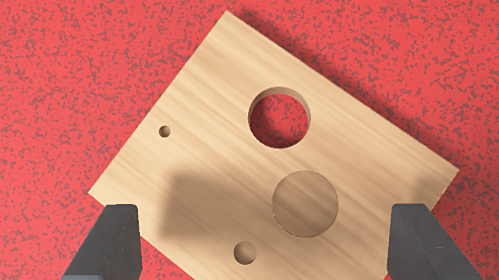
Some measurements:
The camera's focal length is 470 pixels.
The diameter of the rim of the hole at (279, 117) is 2 cm.
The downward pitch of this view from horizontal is 84 degrees.
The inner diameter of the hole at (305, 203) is 2 cm.
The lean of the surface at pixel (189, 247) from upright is 90 degrees.
